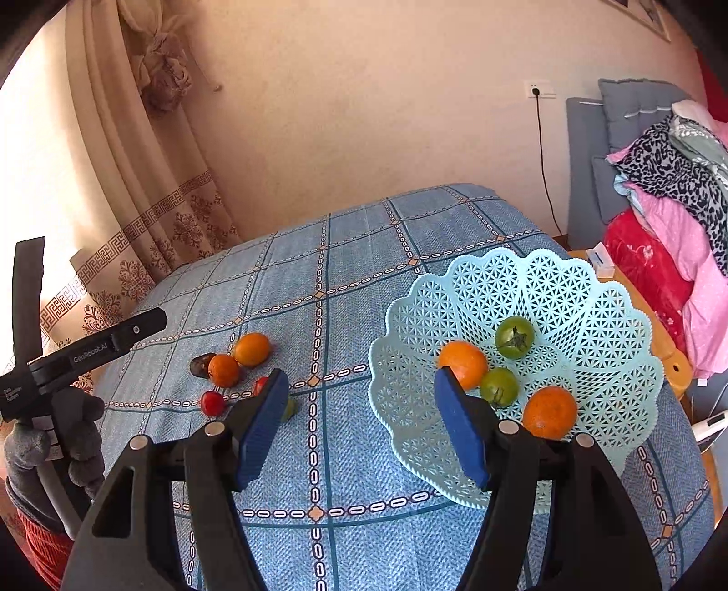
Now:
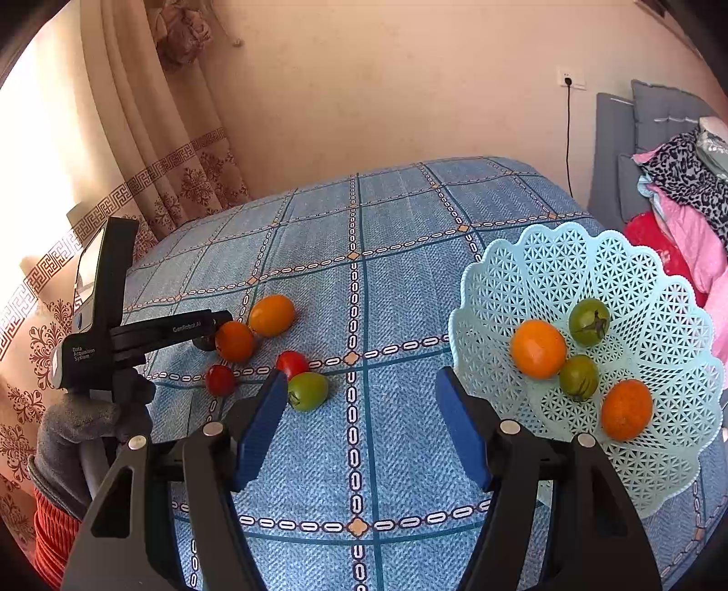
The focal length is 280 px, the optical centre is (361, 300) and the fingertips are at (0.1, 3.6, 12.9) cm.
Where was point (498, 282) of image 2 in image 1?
[427, 311]
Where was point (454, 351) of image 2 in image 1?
[372, 370]
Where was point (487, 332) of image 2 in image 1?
[414, 353]
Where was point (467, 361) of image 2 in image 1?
[388, 379]
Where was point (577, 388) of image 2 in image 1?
[492, 398]
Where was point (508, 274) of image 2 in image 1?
[437, 303]
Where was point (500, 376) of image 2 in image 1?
[426, 389]
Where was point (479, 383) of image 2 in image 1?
[400, 397]
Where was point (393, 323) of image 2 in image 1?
[347, 351]
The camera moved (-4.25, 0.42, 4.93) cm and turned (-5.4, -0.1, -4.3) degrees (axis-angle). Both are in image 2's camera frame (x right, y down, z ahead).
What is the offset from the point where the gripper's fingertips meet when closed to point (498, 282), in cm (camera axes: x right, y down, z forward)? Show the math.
Match in image 1: (427, 311)
Lens distortion: too large to triangulate
Depth by eye ≈ 18.5 cm
Right of the camera ≈ 9.9 cm
Down from the camera ≈ -1.3 cm
From the fingertips = (right, down, depth) − fingertips = (9.9, -1.3, 18.5) − (0.1, 3.6, 12.9) = (9.8, -4.9, 5.6) cm
If I closed now, would that point be between the fingertips? no
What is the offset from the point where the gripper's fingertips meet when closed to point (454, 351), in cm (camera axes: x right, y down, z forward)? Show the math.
Match in image 1: (372, 370)
Lens distortion: small
Without the rotation = (372, 370) rotated by (5.4, 0.1, 4.3) degrees = (368, 343)
Shift in x = 368 − 454 = -86 px
Pixels from centre = 368 − 361 = 7 px
Depth = (focal length × move right − pixels from centre × move ahead) ÷ shift = (280 × (-4.25) − 7 × 4.93) ÷ (-86) = (-1190 − 34.51) ÷ (-86) = -1224.51 ÷ (-86) = 14.2 cm
Right of the camera ≈ 5.0 cm
Down from the camera ≈ 2.7 cm
From the fingertips = (right, down, depth) − fingertips = (5.0, 2.7, 14.2) − (0.1, 3.6, 12.9) = (4.9, -0.9, 1.3) cm
If I closed now, would that point be between the fingertips? maybe
